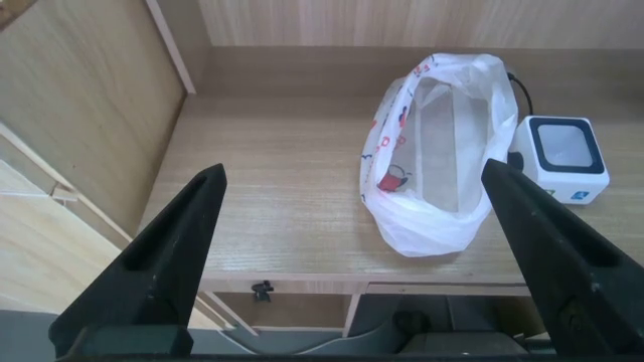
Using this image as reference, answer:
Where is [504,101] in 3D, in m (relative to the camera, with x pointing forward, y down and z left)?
(0.484, -0.129, -0.270)

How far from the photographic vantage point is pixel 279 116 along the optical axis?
0.546 meters

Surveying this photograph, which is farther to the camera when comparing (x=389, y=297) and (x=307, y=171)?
(x=389, y=297)

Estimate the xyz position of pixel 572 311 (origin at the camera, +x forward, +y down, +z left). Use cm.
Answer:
(7.8, 2.8, -5.9)

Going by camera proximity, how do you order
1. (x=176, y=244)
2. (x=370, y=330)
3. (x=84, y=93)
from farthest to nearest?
(x=370, y=330), (x=84, y=93), (x=176, y=244)

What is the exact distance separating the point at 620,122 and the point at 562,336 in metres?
0.645

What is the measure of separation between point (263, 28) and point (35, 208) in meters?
0.454

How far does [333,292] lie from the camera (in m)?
0.515

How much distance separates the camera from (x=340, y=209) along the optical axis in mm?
450

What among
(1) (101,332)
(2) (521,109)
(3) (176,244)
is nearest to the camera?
(1) (101,332)

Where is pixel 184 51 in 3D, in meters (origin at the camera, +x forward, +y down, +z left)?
(0.526, -0.217, 0.210)

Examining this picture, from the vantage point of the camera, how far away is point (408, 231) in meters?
0.374

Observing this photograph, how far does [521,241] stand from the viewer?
9.9cm

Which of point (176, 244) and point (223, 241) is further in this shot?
point (223, 241)

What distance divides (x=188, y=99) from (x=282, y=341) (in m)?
0.745

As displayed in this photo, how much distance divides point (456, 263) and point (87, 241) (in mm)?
472

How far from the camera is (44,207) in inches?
14.36

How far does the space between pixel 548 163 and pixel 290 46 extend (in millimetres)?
478

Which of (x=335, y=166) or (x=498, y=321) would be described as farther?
(x=498, y=321)

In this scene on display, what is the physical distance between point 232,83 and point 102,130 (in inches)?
9.80

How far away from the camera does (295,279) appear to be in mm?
417

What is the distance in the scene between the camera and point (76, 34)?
13.78 inches

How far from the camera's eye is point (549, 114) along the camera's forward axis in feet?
1.801
